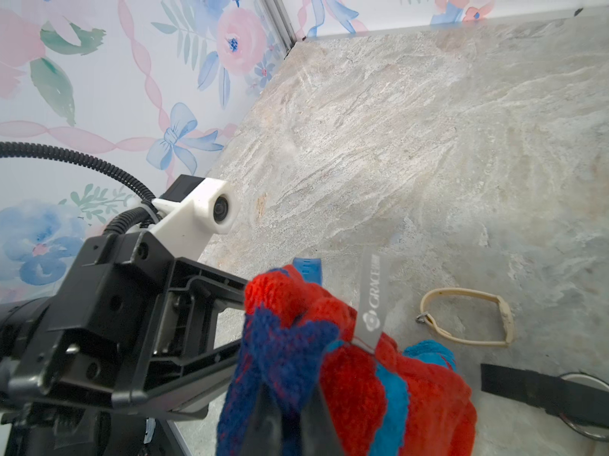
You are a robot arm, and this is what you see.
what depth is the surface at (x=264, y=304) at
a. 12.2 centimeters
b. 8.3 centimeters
b.
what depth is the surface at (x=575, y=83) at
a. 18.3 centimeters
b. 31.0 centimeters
b.
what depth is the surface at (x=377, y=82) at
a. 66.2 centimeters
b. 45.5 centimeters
b.
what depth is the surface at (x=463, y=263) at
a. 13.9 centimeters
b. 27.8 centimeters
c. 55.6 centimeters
b.
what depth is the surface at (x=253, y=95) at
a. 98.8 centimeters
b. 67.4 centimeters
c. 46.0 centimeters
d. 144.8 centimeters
b.
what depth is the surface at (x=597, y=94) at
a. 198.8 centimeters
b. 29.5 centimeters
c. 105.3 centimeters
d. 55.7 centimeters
b.
